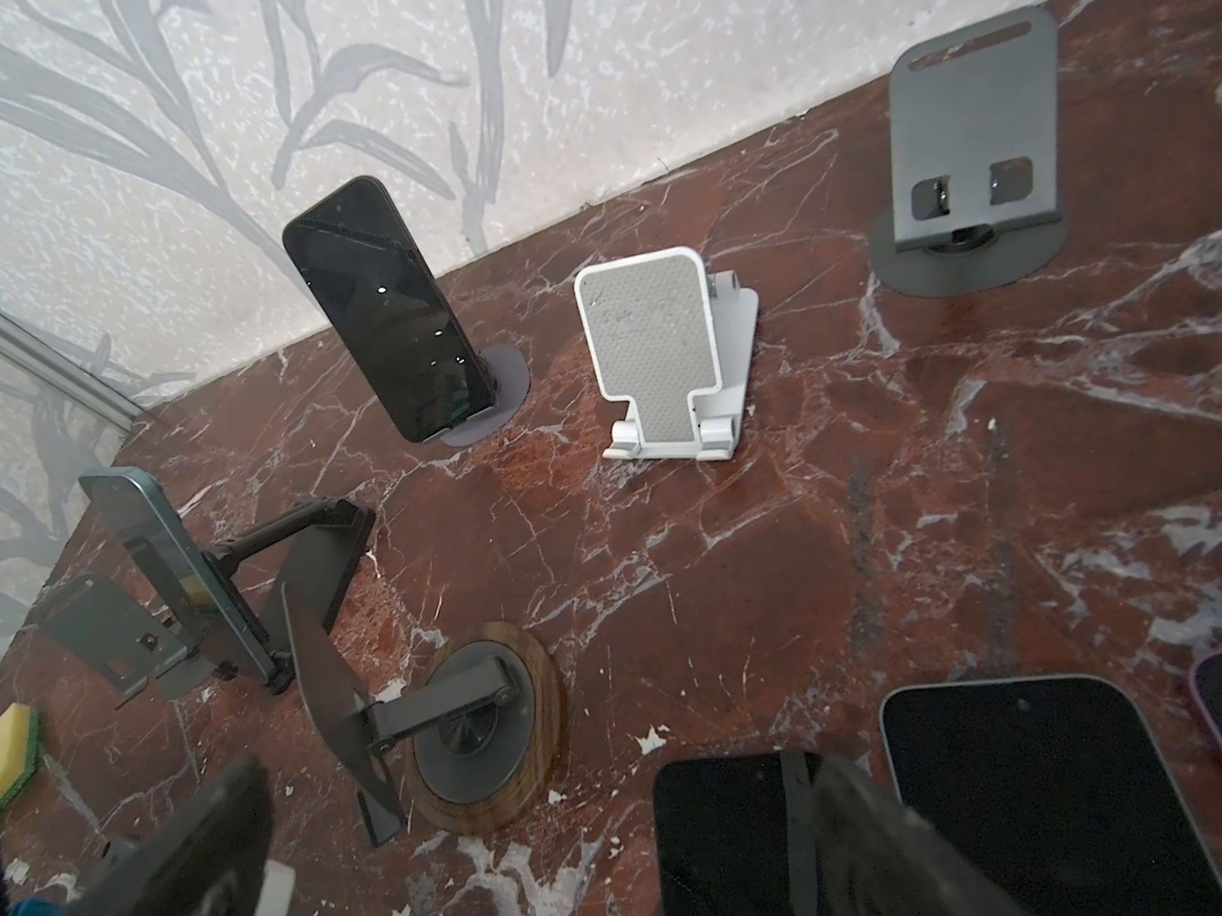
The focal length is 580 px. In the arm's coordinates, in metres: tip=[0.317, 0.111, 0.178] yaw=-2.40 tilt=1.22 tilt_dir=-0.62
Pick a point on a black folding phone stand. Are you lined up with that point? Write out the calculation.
Black folding phone stand: at (223, 640)
Where the gripper would land, going straight down: (751, 878)
Offset right in the picture ≈ -0.276 m
Offset up in the picture ≈ 0.124 m
Picture right, in the arm's axes = (cos(yaw), sin(yaw)) = (cos(-2.40), sin(-2.40)) = (-0.737, -0.675)
Picture up, in the arm's axes = (-sin(yaw), cos(yaw)) = (0.675, -0.737)
Move = offset right * picture right + offset up * picture up = -0.276 * (-0.737, -0.675) + 0.124 * (0.675, -0.737) = (0.287, 0.095) m
Target = tip + move = (0.317, 0.111) + (0.287, 0.095) = (0.604, 0.206) m
Distance to move = sqrt(0.287^2 + 0.095^2) = 0.302 m
Lined up (within 0.02 m)? 0.302 >= 0.02, so no
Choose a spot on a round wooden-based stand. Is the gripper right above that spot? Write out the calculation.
Round wooden-based stand: at (483, 761)
Where the gripper would land, going straight down: (751, 878)
Offset right in the picture ≈ -0.113 m
Offset up in the picture ≈ 0.049 m
Picture right, in the arm's axes = (cos(yaw), sin(yaw)) = (cos(-2.40), sin(-2.40)) = (-0.737, -0.675)
Picture up, in the arm's axes = (-sin(yaw), cos(yaw)) = (0.675, -0.737)
Move = offset right * picture right + offset up * picture up = -0.113 * (-0.737, -0.675) + 0.049 * (0.675, -0.737) = (0.116, 0.040) m
Target = tip + move = (0.317, 0.111) + (0.116, 0.040) = (0.433, 0.151) m
Distance to move = sqrt(0.116^2 + 0.040^2) = 0.123 m
Lined up (within 0.02 m)? 0.123 >= 0.02, so no
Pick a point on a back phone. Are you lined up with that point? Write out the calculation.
Back phone: at (353, 251)
Where the gripper would land, going straight down: (751, 878)
Offset right in the picture ≈ -0.128 m
Offset up in the picture ≈ 0.281 m
Picture right, in the arm's axes = (cos(yaw), sin(yaw)) = (cos(-2.40), sin(-2.40)) = (-0.737, -0.675)
Picture up, in the arm's axes = (-sin(yaw), cos(yaw)) = (0.675, -0.737)
Move = offset right * picture right + offset up * picture up = -0.128 * (-0.737, -0.675) + 0.281 * (0.675, -0.737) = (0.284, -0.121) m
Target = tip + move = (0.317, 0.111) + (0.284, -0.121) = (0.601, -0.010) m
Distance to move = sqrt(0.284^2 + (-0.121)^2) = 0.309 m
Lined up (within 0.02 m)? 0.309 >= 0.02, so no
